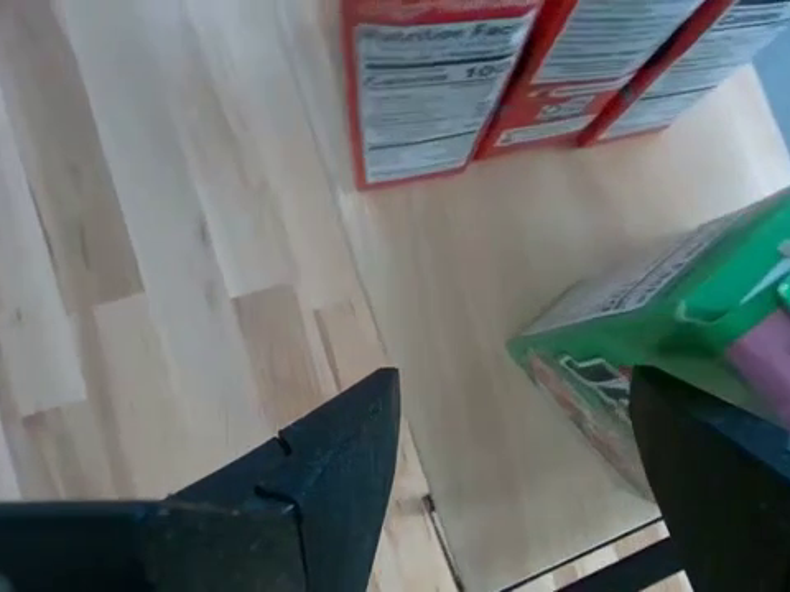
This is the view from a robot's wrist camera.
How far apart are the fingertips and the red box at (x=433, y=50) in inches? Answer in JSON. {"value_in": 2.9}
